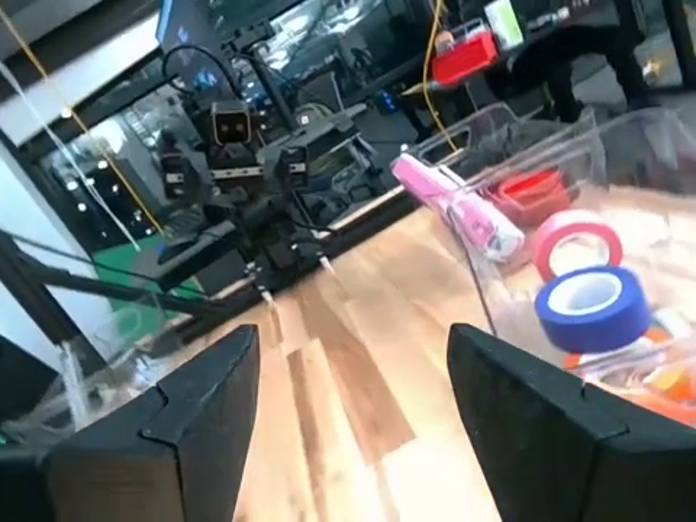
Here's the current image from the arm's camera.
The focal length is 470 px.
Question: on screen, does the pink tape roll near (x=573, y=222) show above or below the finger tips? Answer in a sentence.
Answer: The pink tape roll near (x=573, y=222) appears above the finger tips in the shot.

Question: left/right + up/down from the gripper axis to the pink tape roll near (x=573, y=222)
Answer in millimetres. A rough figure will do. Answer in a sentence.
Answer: The sideways and vertical offset from the gripper's axis to the pink tape roll near (x=573, y=222) is 184mm right and 42mm down.

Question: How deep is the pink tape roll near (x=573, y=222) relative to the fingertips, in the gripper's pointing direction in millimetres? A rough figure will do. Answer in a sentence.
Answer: Ignoring sideways offset, the pink tape roll near (x=573, y=222) is ahead of the fingertips along the gripper's axis by 249mm.

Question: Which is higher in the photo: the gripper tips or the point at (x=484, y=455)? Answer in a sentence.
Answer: In the photo, the gripper tips appear higher than the point at (x=484, y=455).

